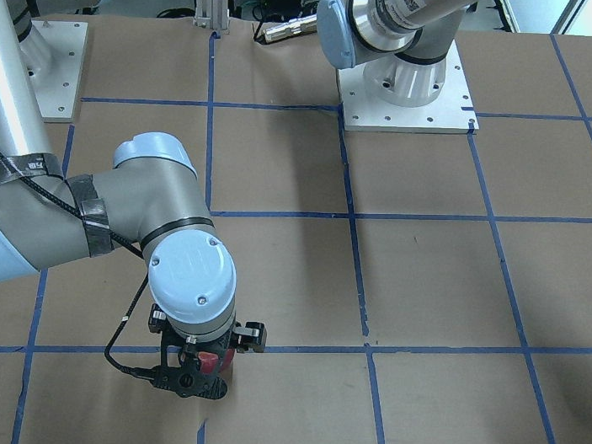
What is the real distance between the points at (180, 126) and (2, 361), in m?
0.497
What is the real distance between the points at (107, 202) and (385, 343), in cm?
49.6
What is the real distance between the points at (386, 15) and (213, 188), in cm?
37.7
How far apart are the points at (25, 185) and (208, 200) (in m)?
0.476
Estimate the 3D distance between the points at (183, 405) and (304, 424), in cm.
16.8
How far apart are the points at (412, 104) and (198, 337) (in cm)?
70.0
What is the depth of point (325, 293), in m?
0.906
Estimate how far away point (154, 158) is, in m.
0.566
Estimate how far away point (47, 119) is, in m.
1.047
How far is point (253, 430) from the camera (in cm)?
79.9
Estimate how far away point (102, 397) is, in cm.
81.2
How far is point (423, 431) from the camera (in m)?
0.807
